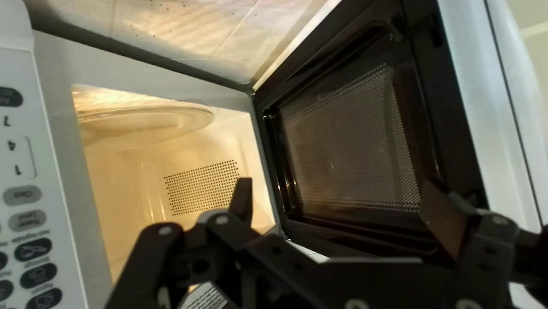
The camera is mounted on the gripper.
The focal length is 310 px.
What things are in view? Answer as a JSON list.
["microwave", "open microwave door", "glass turntable", "control panel", "black gripper"]
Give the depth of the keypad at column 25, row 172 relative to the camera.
14.7cm
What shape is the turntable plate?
The turntable plate is round.
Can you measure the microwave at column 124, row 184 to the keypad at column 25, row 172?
44.6cm
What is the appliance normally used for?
Heating food
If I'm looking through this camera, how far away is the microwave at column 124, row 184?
56.3cm
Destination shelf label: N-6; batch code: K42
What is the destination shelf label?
N-6
